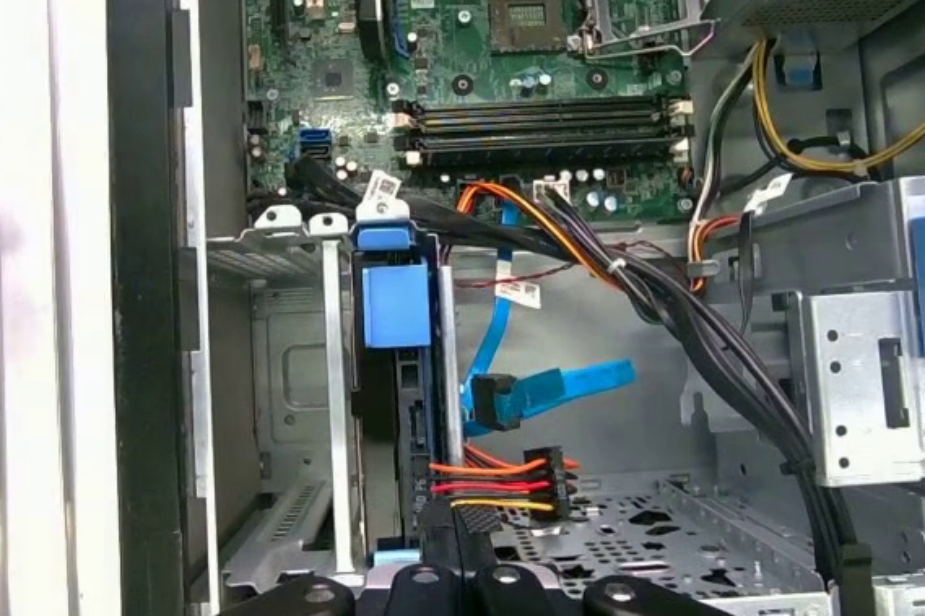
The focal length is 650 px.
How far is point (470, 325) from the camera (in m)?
0.36
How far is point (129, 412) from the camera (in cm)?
18.9
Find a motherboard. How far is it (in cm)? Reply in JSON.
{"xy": [446, 38], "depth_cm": 35.9}
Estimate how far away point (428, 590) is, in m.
0.11
